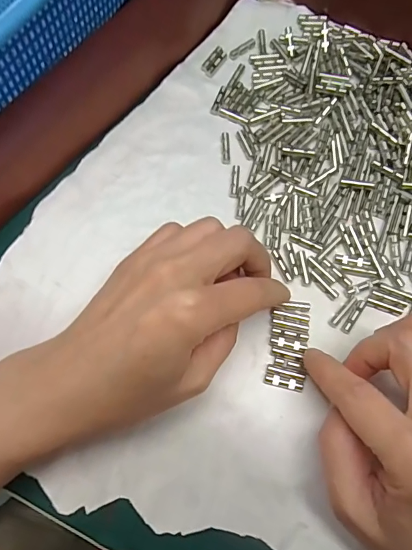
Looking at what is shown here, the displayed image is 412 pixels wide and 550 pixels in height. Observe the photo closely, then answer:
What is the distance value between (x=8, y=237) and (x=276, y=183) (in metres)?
0.161

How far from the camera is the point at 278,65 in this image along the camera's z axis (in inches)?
10.70

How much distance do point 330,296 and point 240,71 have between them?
16.2cm

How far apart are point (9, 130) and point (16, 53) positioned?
0.046 meters

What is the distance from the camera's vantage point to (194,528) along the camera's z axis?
0.191 meters

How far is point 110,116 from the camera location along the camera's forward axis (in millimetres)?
261

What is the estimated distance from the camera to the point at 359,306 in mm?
224

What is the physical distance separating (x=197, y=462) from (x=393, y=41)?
0.953ft

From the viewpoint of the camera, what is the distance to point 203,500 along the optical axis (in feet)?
0.641

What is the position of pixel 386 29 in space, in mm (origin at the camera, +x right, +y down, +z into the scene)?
(121, -165, 273)

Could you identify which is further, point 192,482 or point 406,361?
point 192,482

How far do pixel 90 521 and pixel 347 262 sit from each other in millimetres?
187

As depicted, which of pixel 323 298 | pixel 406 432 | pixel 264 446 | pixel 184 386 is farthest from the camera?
pixel 323 298

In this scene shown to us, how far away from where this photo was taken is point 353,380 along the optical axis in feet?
0.571

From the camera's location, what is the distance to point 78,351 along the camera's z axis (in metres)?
0.172

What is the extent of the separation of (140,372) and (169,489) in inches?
2.87

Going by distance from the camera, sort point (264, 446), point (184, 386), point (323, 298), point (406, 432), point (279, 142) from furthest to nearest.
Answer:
point (279, 142) > point (323, 298) > point (264, 446) > point (184, 386) > point (406, 432)

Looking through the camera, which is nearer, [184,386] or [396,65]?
[184,386]

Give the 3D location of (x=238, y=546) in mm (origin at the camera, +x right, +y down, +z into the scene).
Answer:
(15, 127, 191)

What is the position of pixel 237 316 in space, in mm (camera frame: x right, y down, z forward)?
(14, 18, 178)

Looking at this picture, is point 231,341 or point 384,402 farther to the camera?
point 231,341

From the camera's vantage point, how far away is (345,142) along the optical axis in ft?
0.833

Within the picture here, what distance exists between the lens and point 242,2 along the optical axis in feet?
0.929
